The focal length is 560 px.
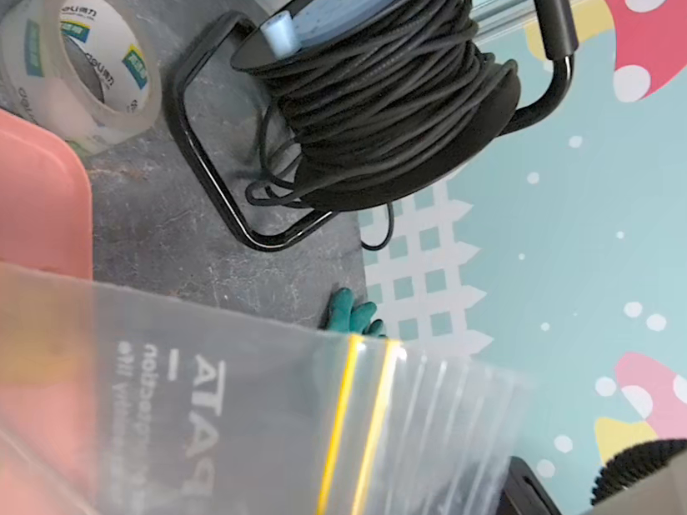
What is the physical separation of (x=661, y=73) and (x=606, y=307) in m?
0.276

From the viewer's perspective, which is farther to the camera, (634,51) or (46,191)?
(634,51)

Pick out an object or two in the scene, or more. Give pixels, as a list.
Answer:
- tape roll (77, 61)
- larger clear bag (238, 429)

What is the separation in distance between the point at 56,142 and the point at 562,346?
638 mm

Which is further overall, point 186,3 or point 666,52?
point 666,52

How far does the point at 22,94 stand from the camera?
1.142 ft

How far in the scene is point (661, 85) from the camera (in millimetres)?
765

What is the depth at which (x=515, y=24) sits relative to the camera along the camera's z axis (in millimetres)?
854

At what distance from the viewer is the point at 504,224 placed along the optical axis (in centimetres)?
81.6

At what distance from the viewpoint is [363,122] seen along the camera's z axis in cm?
48.0

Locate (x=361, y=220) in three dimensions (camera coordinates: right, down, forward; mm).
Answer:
(21, -51, 881)

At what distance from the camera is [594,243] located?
0.763 meters

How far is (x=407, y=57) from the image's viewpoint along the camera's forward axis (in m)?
0.454

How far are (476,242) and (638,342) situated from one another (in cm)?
22.9

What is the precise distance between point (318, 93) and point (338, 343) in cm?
42.1

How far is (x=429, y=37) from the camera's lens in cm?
45.9

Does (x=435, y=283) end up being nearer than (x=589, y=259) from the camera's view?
No

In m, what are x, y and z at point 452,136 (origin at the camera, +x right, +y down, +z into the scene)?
(0.085, -0.092, 0.491)
